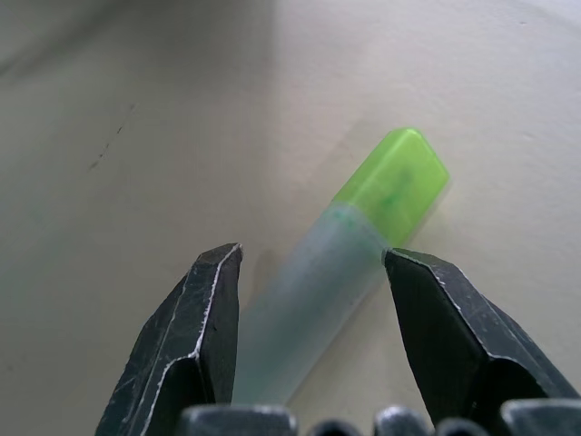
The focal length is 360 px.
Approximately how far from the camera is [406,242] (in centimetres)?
12.0

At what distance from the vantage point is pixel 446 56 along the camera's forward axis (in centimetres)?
15.1

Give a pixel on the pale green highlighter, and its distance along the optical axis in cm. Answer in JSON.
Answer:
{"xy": [349, 260], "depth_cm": 10.9}

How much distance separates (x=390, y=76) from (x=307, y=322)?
0.348ft

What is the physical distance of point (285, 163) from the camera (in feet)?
0.447

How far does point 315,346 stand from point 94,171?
104 mm

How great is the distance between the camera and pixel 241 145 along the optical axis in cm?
13.9

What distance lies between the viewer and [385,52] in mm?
153

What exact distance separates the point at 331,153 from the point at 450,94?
0.056 meters

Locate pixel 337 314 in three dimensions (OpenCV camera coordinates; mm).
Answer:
(16, 30, 109)

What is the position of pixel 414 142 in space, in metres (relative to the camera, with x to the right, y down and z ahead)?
(0.040, -0.024, 0.113)

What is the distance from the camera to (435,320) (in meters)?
0.071

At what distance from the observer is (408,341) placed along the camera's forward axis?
0.083 m

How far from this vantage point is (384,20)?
158 mm

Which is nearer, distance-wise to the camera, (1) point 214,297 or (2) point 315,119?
(1) point 214,297

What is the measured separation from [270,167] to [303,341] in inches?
2.51

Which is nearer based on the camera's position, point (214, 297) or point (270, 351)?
point (214, 297)
